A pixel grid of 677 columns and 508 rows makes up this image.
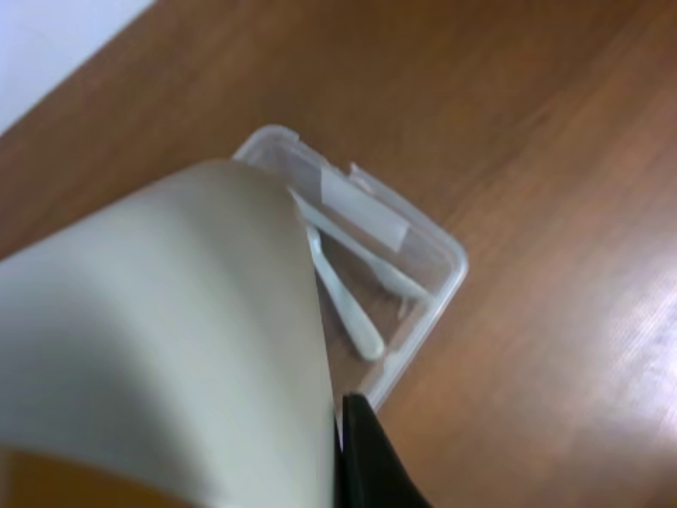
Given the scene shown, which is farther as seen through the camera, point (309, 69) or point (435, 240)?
point (309, 69)

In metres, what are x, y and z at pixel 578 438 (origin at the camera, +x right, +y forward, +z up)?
(0.191, 0.361, -0.147)

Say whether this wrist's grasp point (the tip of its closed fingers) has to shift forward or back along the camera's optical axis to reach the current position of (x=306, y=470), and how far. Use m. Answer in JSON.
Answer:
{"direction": "back", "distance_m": 0.032}

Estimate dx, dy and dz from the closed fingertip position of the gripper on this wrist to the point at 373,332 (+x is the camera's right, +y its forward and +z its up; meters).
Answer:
(0.030, 0.289, -0.032)

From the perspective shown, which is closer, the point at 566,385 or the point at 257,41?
the point at 566,385

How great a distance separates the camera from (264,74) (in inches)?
18.60

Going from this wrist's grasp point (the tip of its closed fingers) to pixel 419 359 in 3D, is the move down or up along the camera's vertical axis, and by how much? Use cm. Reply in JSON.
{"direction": "down", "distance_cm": 5.4}

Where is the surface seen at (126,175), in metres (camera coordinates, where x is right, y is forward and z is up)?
(-0.209, 0.449, 0.077)

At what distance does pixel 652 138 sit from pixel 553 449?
0.30 metres

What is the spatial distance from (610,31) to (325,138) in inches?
12.33

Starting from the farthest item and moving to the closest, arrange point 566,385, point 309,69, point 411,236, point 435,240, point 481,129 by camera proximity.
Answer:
point 309,69, point 481,129, point 566,385, point 411,236, point 435,240

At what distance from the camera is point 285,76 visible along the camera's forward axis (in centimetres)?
47.1

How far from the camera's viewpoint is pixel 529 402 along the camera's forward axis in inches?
14.59

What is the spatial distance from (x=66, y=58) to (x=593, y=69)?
1.762 feet

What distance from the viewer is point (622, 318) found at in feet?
1.26

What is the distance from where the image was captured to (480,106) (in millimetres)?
448

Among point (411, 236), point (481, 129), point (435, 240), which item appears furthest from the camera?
point (481, 129)

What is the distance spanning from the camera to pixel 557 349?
38.1 centimetres

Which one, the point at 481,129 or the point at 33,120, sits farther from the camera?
the point at 33,120

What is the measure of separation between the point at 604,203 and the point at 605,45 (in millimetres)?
174

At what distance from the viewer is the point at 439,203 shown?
1.385 ft

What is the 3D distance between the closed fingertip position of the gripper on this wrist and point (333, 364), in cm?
29.9

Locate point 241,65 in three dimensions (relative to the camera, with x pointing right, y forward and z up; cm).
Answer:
(-10.1, 47.7, 19.7)

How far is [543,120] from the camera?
1.443 ft

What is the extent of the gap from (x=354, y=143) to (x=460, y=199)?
0.12 m

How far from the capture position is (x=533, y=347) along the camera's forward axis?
382 millimetres

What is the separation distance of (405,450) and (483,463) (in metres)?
0.06
